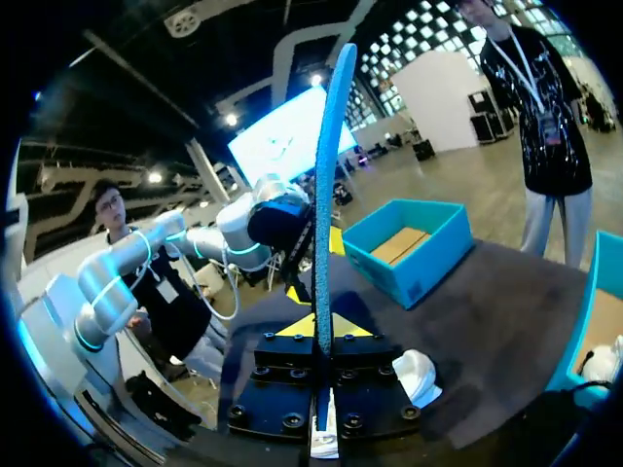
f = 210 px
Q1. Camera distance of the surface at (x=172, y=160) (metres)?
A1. 4.641 m

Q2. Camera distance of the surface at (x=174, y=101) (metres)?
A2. 3.098 m

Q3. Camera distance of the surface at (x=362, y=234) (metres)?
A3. 0.799 m

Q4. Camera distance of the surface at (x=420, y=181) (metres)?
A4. 3.616 m

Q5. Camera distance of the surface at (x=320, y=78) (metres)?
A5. 4.949 m

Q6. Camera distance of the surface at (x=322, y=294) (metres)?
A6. 0.084 m

